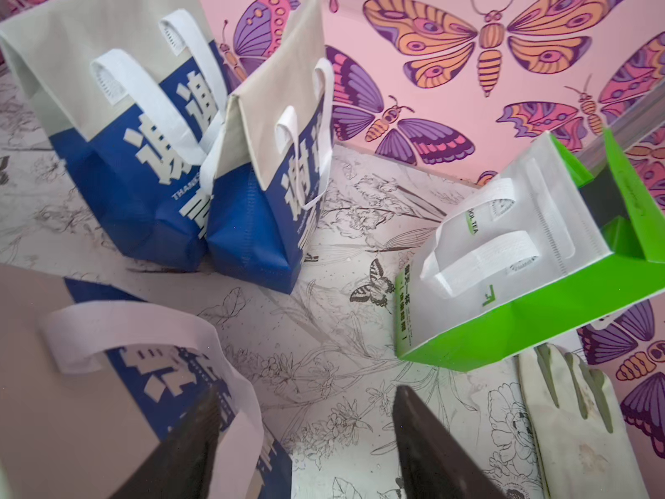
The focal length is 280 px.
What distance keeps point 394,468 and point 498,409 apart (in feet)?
0.57

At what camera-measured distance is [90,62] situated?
20.2 cm

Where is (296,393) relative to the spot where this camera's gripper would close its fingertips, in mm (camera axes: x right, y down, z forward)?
(-38, 117, 253)

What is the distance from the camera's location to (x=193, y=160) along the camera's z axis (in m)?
0.28

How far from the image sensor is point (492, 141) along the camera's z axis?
1.993 feet

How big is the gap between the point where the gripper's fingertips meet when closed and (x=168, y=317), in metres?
0.11

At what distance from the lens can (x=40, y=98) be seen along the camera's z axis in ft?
0.64

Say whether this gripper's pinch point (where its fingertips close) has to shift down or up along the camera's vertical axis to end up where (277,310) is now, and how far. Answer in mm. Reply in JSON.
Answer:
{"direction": "down", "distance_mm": 31}

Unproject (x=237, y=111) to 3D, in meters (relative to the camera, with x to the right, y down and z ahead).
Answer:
(-0.069, -0.093, 0.196)

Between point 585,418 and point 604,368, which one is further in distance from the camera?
point 604,368

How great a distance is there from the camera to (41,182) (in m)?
0.39

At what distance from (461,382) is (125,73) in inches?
20.01

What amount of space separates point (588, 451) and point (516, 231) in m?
0.35

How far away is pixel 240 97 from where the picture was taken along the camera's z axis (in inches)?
7.11

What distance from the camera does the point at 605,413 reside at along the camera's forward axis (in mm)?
428

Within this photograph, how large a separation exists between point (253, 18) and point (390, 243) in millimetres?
443

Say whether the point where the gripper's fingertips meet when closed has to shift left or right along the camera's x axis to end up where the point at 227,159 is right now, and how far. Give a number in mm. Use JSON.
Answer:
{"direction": "left", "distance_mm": 83}

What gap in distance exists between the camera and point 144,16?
0.24 m

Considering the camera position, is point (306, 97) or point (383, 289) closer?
point (306, 97)

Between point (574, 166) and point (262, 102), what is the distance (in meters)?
0.25

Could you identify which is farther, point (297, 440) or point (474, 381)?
point (474, 381)

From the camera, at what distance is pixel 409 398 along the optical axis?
3.51 inches

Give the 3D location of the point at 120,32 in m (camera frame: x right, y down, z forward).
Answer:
(-0.181, -0.173, 0.220)

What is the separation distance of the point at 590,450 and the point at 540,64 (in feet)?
1.76

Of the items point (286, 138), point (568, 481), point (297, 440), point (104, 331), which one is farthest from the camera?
point (568, 481)

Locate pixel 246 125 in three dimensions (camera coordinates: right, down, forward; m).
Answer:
(-0.062, -0.082, 0.193)

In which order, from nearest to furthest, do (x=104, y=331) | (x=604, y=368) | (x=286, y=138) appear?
(x=104, y=331)
(x=286, y=138)
(x=604, y=368)
